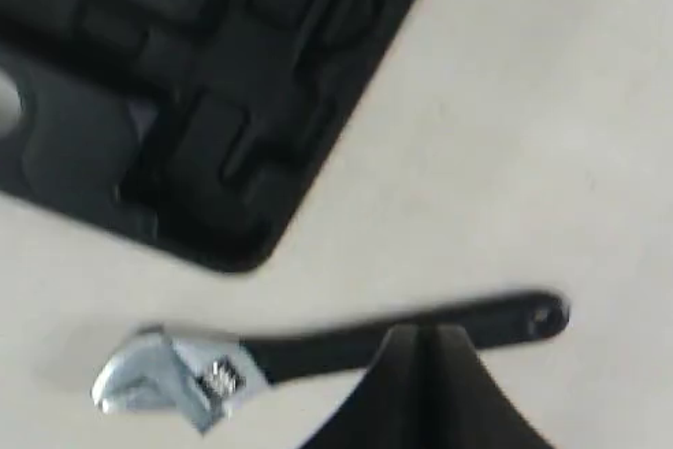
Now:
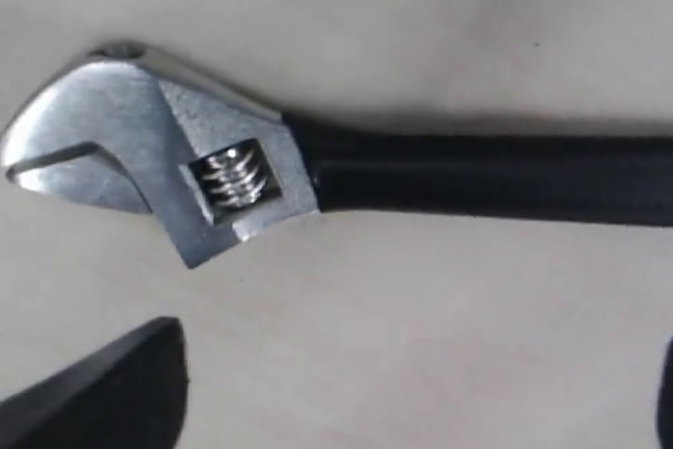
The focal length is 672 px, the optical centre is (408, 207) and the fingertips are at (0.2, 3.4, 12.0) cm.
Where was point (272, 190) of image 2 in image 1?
[240, 383]
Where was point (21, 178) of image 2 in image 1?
[104, 403]
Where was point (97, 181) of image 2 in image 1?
[146, 397]
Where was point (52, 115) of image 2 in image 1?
[118, 367]
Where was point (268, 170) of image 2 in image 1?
[236, 372]
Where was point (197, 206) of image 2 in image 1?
[200, 401]
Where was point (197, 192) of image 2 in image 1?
[199, 393]
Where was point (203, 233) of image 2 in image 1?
[205, 414]
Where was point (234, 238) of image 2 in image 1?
[223, 413]
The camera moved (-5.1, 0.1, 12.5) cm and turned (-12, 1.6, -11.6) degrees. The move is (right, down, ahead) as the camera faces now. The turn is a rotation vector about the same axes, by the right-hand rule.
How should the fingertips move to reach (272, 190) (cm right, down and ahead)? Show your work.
Match in image 1: (240, 383)
Lens distortion: small
Without the rotation = (240, 383) rotated by (12, -1.6, 11.6) degrees = (207, 202)
Shift in x = 207 − 272 = -65 px
Pixels from centre = 207 − 408 = -201 px
Depth = (focal length × move right − pixels from centre × move ahead) / shift = (672 × (-5.1) − (-201) × 12.5) / (-65) = (-3427.2 − (-2512.5)) / (-65) = -914.7 / (-65) = 14.1 cm
Right of the camera = (x − centre x) × depth / focal length = (272 − 408) × 14.1 / 672 = -2.9 cm
Down from the camera = (y − centre y) × depth / focal length = (190 − 207) × 14.1 / 672 = -0.4 cm
Offset = (right, down, depth) − fingertips = (-2.9, -0.4, 14.1) − (0.2, 3.4, 12.0) = (-3.1, -3.8, 2.1) cm
Would the fingertips close on that exact spot? no
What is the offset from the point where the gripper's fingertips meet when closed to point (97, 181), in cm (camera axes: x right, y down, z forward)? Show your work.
Match in image 1: (146, 397)
Lens distortion: small, but the parallax is too slight for a reliable depth
Estimated depth ≈ 14.1 cm
Right of the camera = (x − centre x) × depth / focal length = (97 − 408) × 14.1 / 672 = -6.5 cm
Down from the camera = (y − centre y) × depth / focal length = (181 − 207) × 14.1 / 672 = -0.5 cm
Offset = (right, down, depth) − fingertips = (-6.5, -0.5, 14.1) − (0.2, 3.4, 12.0) = (-6.7, -3.9, 2.1) cm
Would the fingertips close on that exact spot? no
